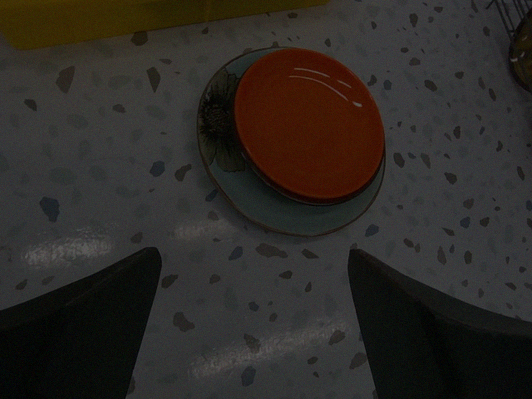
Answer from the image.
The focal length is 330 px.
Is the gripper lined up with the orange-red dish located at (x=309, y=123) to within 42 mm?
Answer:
No.
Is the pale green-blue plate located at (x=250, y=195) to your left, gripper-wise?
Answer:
Yes.
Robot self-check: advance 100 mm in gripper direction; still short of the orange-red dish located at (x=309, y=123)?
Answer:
Yes.
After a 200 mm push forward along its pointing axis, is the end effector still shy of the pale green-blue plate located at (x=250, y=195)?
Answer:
No.
